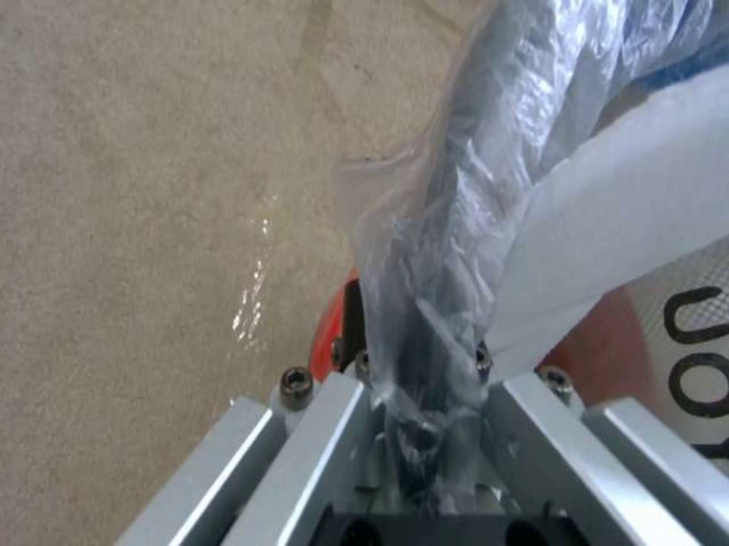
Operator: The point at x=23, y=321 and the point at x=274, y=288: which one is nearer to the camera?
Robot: Pretty sure it's the point at x=23, y=321.
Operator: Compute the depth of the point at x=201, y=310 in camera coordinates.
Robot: The depth is 15.8 in.
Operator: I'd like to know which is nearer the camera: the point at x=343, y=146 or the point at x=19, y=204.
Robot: The point at x=19, y=204.
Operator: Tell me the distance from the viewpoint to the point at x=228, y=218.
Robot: 18.2 in, roughly.
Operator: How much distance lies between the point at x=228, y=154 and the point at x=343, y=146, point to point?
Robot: It's about 7.1 in.
